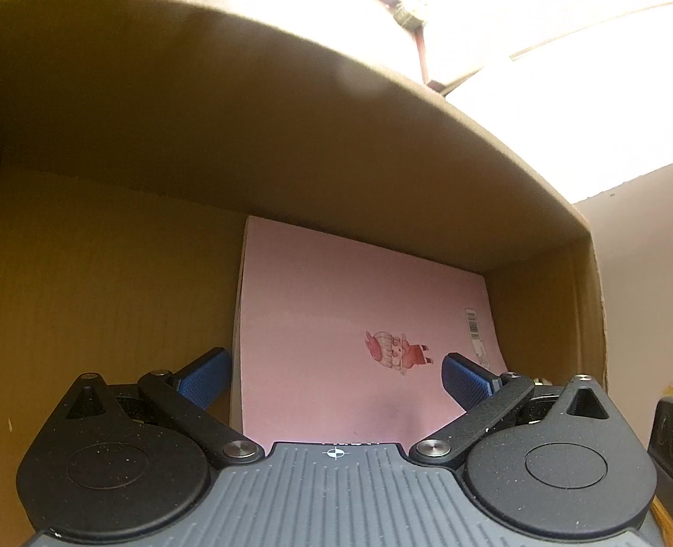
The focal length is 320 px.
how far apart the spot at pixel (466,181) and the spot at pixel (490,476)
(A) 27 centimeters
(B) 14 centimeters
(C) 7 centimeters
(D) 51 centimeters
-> B
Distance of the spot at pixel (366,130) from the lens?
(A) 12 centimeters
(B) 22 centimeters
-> A
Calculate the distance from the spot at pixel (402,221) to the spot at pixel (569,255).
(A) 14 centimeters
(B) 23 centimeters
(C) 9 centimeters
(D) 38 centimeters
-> A
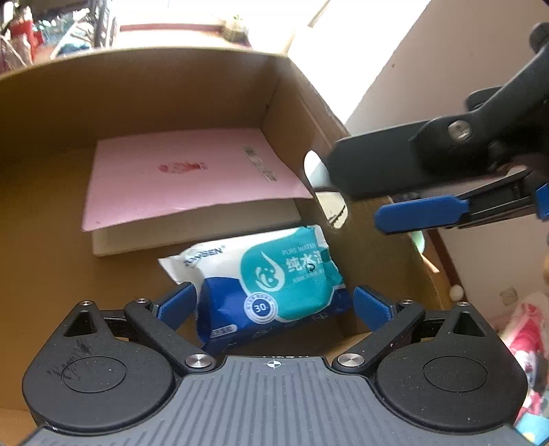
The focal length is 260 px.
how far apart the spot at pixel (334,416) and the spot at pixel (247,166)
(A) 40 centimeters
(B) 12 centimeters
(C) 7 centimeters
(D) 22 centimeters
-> D
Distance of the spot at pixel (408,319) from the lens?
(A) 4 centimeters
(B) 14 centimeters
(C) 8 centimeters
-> C
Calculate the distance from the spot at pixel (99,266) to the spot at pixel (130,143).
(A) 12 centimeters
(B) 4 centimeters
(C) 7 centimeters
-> A
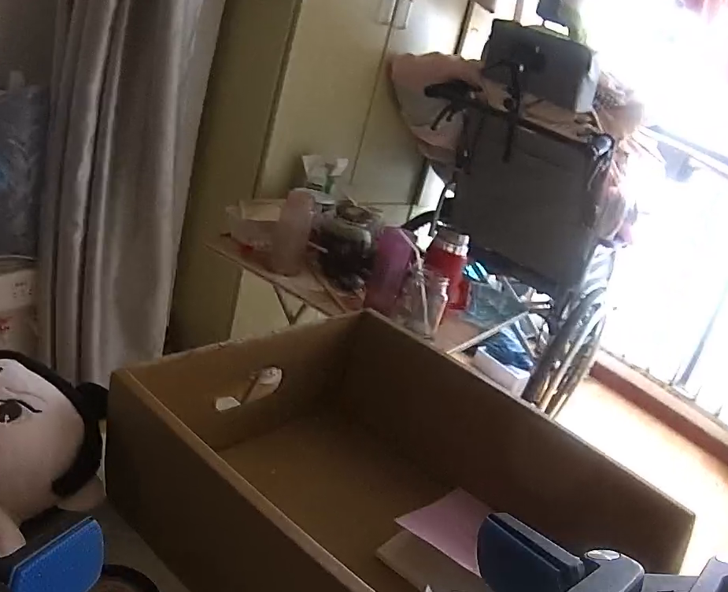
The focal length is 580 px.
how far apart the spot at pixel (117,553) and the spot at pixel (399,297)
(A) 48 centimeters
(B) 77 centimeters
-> B
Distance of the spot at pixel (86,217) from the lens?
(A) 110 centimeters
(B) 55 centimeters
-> A
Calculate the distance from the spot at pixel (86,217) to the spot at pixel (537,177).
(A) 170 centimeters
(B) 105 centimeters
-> B
